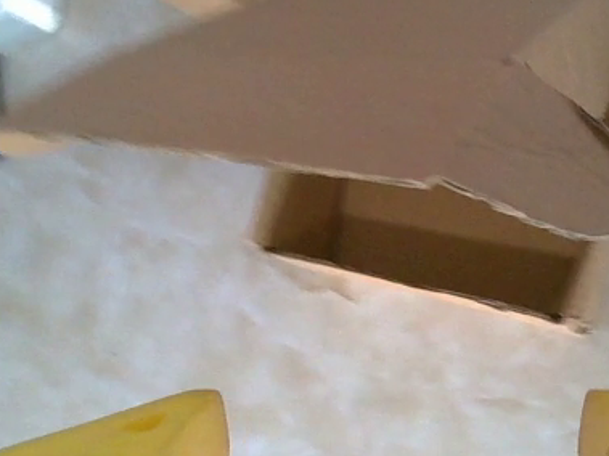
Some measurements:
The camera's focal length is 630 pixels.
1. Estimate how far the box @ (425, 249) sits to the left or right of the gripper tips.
Right: 1.2cm.
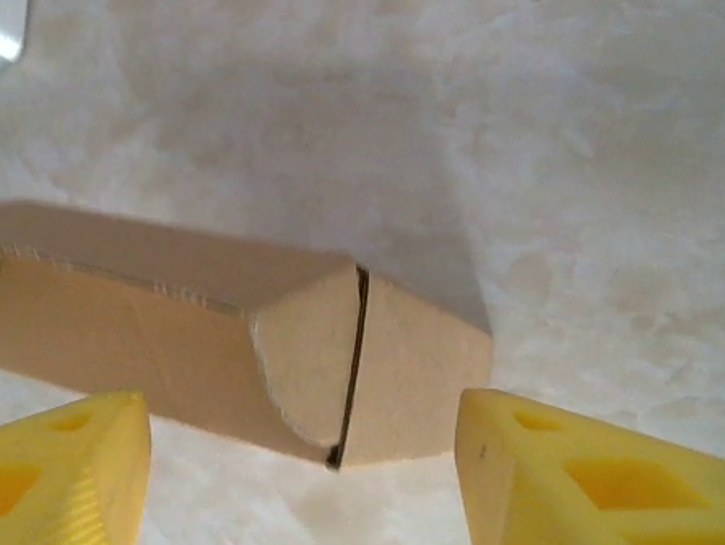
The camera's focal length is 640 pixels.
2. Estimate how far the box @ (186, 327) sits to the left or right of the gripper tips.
Left: 3.4cm.
